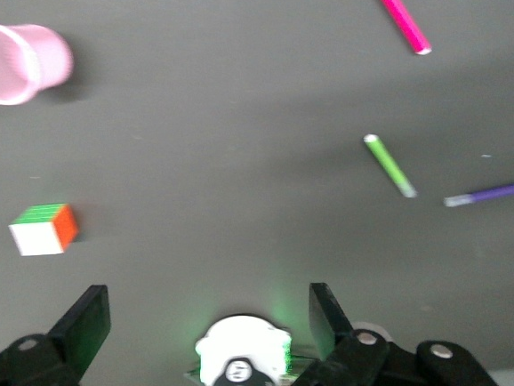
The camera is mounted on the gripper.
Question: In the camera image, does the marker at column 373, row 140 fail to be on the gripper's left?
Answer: yes

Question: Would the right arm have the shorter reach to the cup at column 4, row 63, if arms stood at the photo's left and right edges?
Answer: no

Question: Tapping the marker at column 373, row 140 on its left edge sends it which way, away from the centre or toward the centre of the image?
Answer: away from the centre

